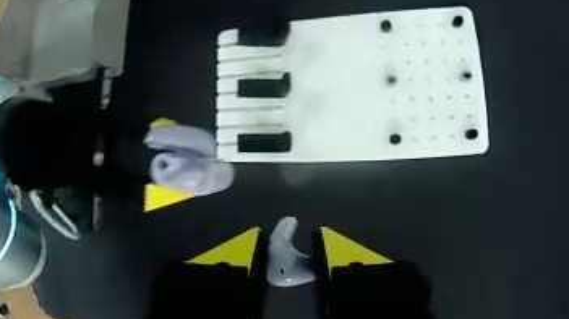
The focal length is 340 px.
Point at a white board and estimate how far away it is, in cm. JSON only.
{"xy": [386, 83], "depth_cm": 34.9}
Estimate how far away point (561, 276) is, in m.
0.271
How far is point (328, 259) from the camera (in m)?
0.090
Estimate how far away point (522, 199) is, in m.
0.299
